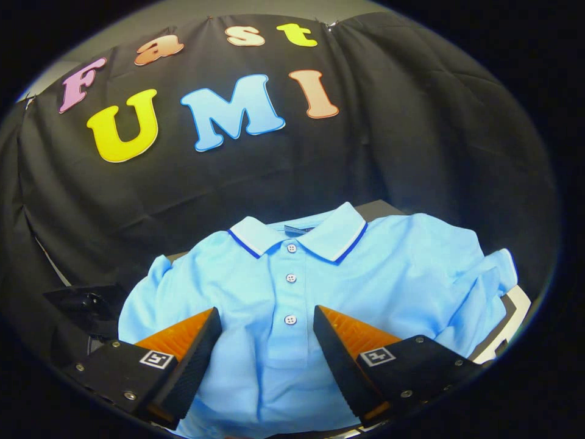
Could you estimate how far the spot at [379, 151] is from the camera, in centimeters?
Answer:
~76.9 centimeters.
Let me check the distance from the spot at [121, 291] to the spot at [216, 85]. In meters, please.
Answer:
~1.074 meters.
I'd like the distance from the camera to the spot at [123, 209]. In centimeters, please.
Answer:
~57.0 centimeters.
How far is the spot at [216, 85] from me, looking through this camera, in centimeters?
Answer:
~55.1 centimeters.
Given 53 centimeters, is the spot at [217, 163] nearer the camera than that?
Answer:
Nope.
